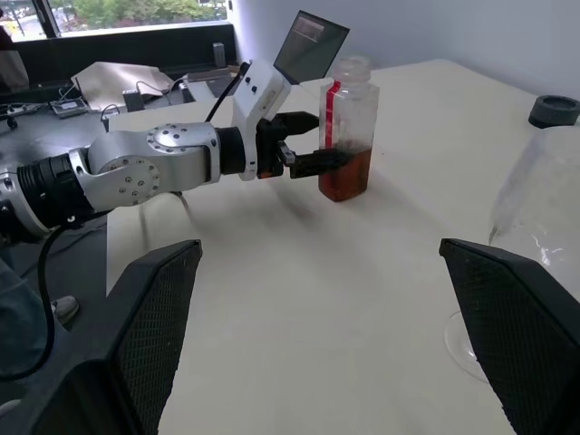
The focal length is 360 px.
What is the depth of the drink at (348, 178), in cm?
41.4
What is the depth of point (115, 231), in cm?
39.7
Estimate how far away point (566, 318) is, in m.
0.062
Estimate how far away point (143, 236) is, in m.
0.389
